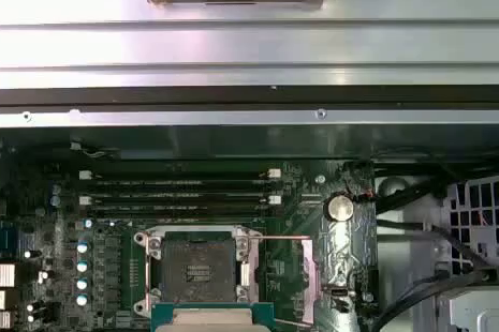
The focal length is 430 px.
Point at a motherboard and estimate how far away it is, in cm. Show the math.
Pixel: (107, 239)
Opposite edges: (15, 280), (377, 279)
Apparent span = √((377 - 15)² + (280 - 279)²) = 362 px
Actual span ≈ 28.4 cm
Distance from the camera = focal length × actual span / apparent span = 430 × 28.4 / 362 = 33.7 cm
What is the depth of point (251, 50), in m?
0.370
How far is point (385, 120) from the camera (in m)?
0.195
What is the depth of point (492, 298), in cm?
25.5
